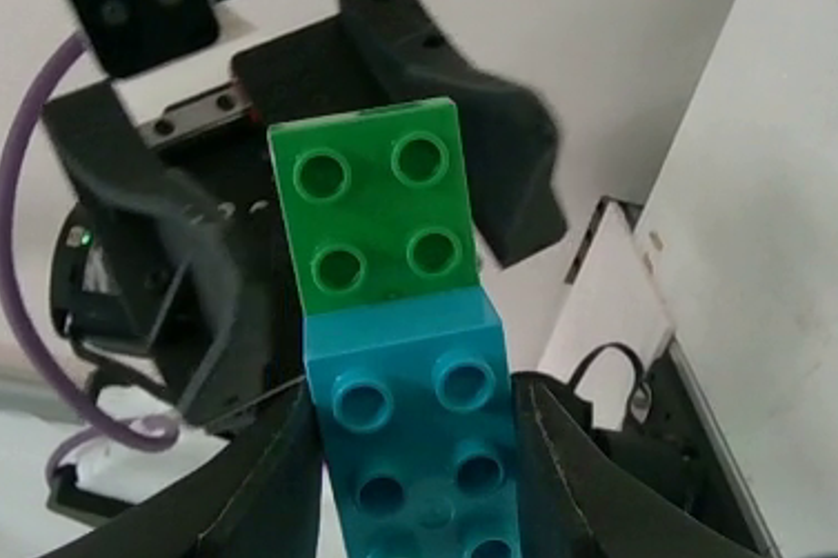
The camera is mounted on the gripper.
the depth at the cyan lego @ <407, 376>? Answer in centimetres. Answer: 13.8
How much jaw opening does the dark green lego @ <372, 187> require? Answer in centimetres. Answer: 3.1
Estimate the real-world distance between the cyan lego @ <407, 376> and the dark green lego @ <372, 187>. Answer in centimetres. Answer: 3.3
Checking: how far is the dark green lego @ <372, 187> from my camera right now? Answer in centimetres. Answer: 14.8
